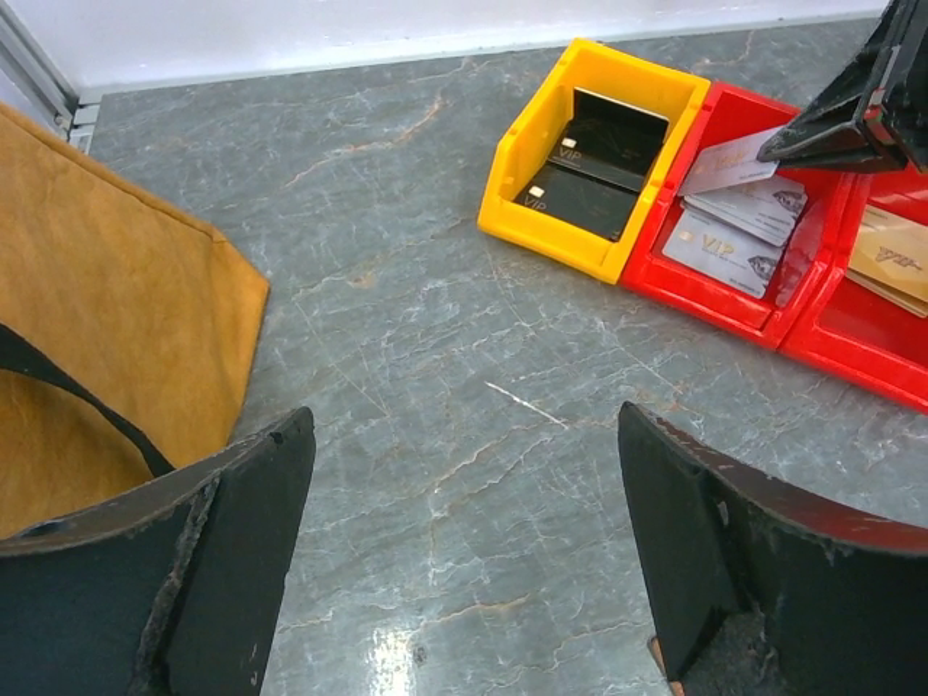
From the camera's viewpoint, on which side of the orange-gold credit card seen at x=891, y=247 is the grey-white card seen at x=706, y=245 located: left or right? left
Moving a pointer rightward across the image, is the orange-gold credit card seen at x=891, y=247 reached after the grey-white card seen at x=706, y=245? yes
